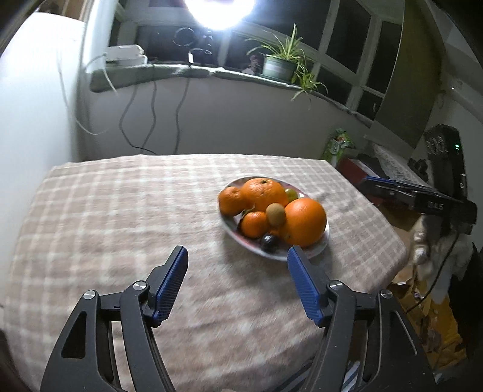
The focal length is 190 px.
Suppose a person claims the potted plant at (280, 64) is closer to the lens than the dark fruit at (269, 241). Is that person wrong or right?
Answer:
wrong
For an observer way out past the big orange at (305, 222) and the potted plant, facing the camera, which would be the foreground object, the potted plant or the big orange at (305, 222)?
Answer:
the potted plant
